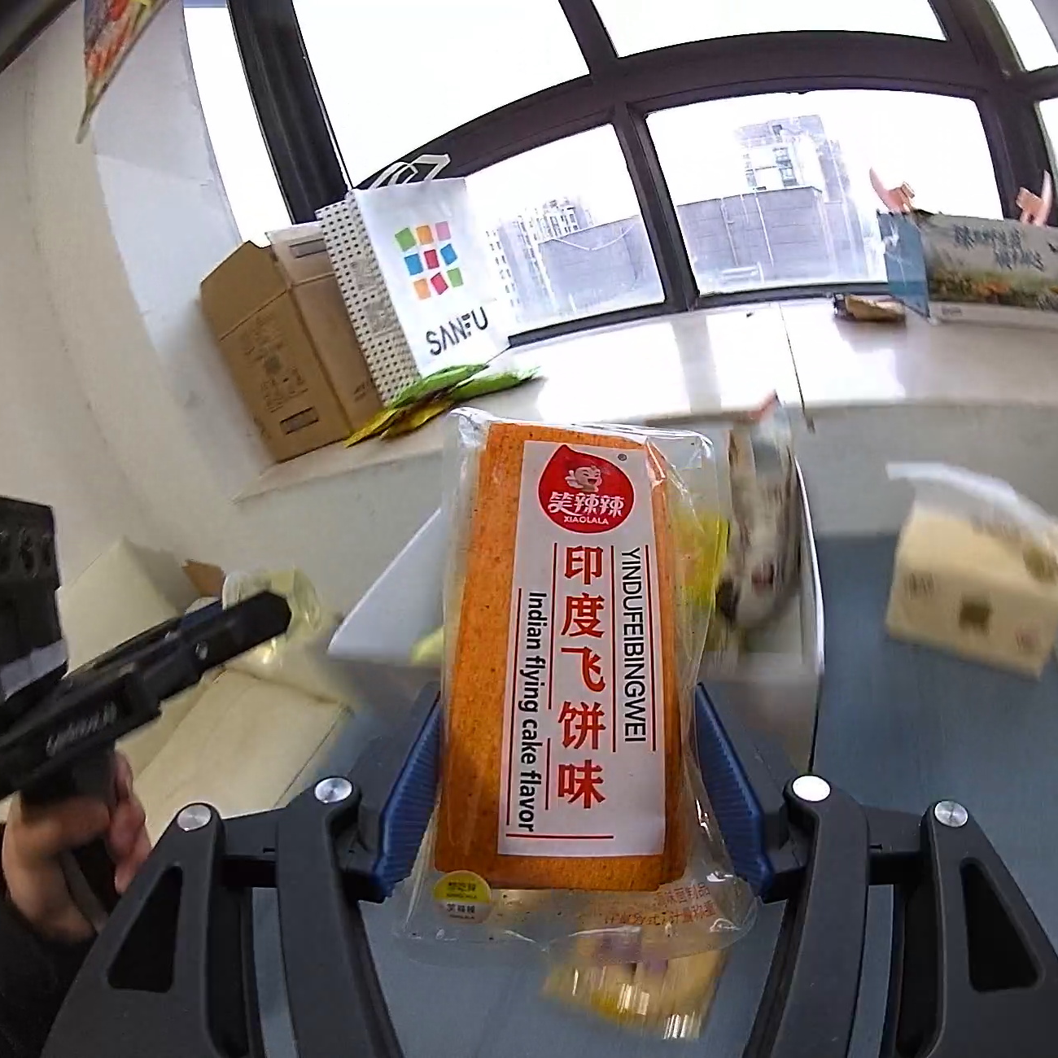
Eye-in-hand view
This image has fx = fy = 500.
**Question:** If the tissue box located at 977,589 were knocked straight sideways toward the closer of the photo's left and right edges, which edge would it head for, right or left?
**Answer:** Right.

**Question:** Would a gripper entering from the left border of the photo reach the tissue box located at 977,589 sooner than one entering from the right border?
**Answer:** No.

